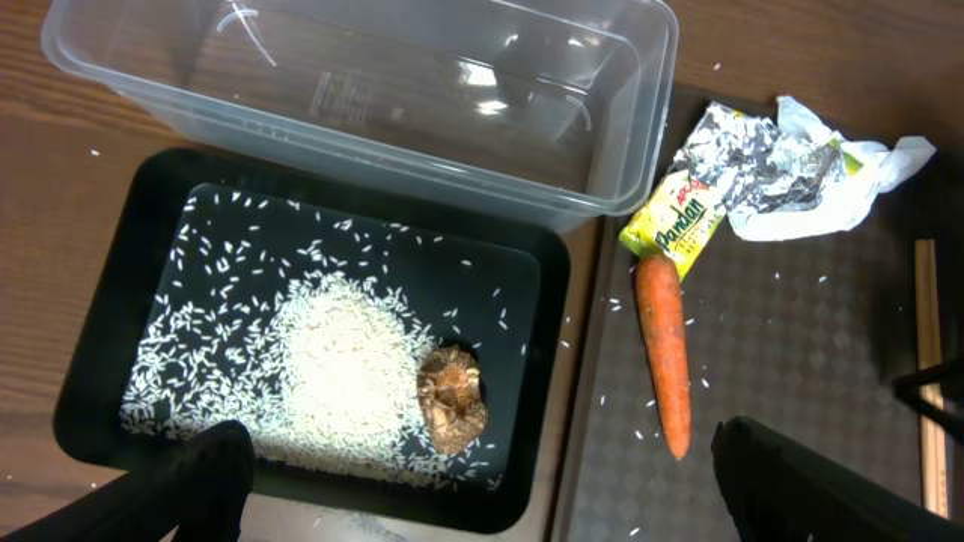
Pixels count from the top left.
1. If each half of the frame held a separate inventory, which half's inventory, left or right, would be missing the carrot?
Left.
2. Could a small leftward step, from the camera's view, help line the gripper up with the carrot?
No.
